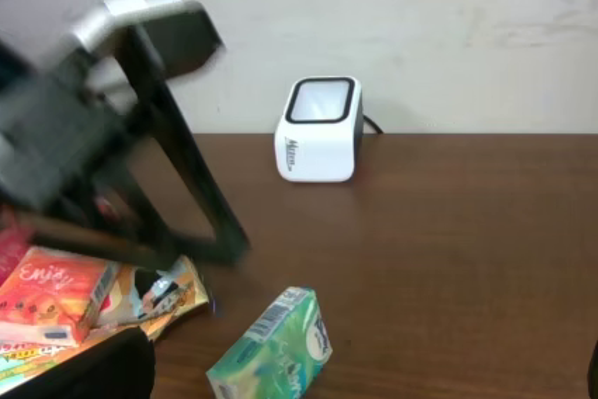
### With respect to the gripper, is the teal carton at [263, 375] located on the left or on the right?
Left

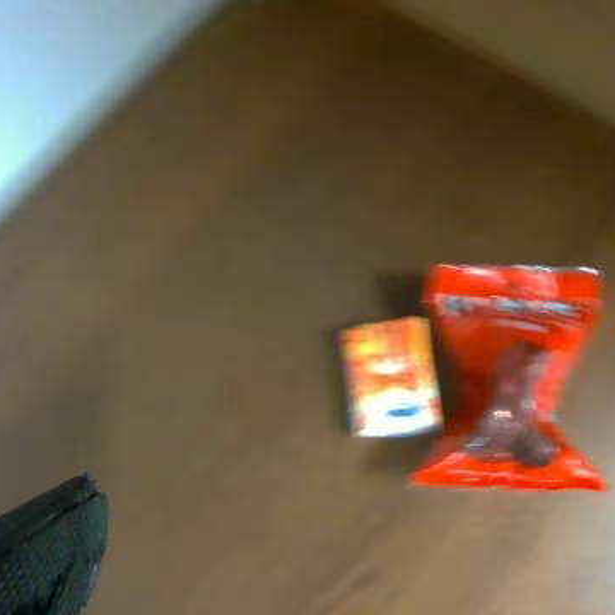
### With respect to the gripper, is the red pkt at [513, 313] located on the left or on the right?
Right

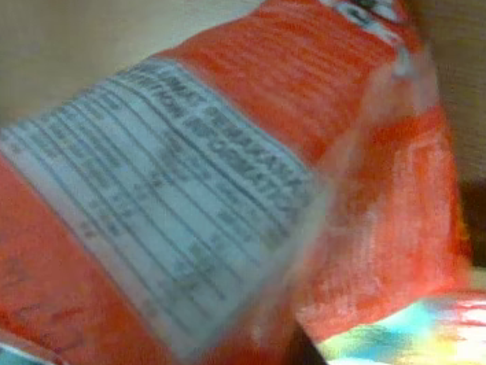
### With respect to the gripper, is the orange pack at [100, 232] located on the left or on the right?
Left

